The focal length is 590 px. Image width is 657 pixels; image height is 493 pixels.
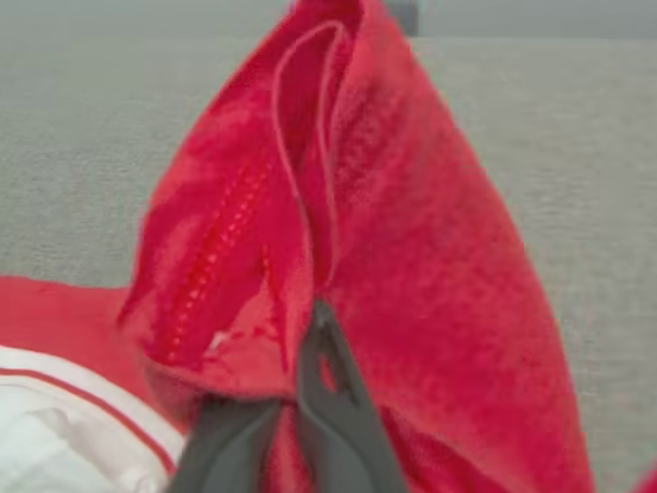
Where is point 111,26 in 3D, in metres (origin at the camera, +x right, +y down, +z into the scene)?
(-0.269, -0.272, 0.716)

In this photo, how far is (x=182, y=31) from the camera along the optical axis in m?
0.70

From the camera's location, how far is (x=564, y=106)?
1.026 ft

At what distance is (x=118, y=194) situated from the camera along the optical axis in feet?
0.95

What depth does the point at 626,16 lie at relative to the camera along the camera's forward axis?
600 millimetres

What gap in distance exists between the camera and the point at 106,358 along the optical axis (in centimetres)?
21.6

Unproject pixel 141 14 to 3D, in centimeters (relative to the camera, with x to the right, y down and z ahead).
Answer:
(-22.3, -27.7, 69.6)

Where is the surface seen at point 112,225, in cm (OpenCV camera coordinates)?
(-10.4, -1.1, 27.6)

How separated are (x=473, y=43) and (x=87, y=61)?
251 millimetres

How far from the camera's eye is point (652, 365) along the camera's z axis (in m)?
0.21

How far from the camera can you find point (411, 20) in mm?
629

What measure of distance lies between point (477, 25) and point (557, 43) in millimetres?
302

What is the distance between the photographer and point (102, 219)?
280mm

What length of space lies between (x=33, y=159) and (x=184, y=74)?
0.350ft

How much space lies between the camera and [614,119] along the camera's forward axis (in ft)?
0.99

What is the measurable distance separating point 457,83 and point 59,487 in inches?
11.04
